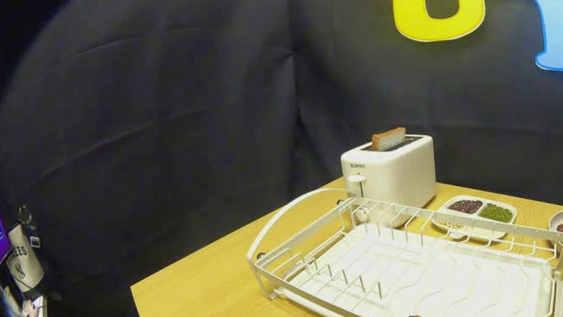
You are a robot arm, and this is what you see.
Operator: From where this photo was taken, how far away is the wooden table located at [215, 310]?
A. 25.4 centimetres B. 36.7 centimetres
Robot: B.
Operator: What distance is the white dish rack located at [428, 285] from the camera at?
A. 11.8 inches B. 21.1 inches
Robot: A.
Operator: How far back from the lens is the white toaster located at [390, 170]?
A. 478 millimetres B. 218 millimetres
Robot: A.
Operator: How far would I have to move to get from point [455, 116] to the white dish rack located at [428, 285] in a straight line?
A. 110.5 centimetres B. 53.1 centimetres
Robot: B.
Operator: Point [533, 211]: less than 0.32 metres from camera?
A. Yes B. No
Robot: B.
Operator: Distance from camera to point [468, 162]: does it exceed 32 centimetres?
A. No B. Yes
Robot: B.
